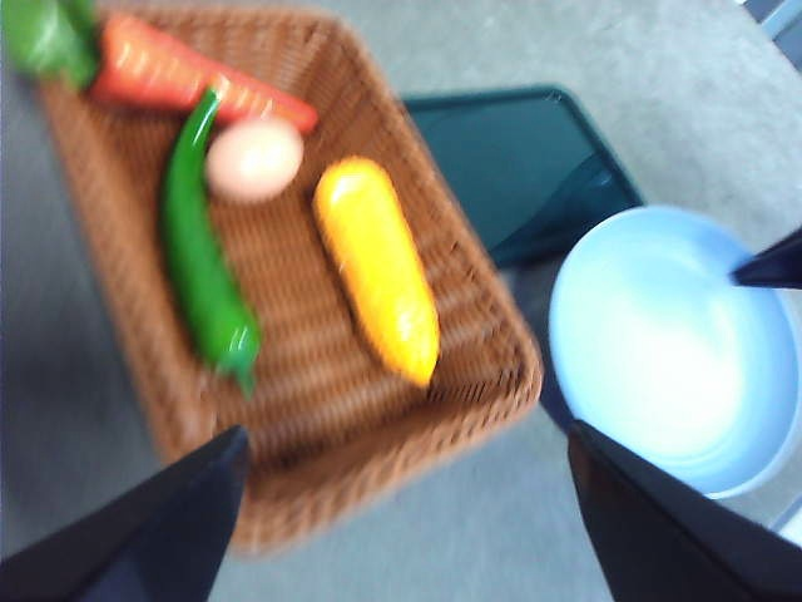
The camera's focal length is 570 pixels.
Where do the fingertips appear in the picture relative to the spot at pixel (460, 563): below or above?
above
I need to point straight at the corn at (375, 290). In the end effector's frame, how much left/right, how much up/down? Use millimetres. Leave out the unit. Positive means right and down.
(-21, 34)
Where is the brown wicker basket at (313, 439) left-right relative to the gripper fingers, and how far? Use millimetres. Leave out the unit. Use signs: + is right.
-52
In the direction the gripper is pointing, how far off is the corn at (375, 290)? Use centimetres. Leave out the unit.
19.4
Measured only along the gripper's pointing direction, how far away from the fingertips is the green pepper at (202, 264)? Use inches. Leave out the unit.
6.8
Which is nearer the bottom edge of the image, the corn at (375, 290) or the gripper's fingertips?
the gripper's fingertips
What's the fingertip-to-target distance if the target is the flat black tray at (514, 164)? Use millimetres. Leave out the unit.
406
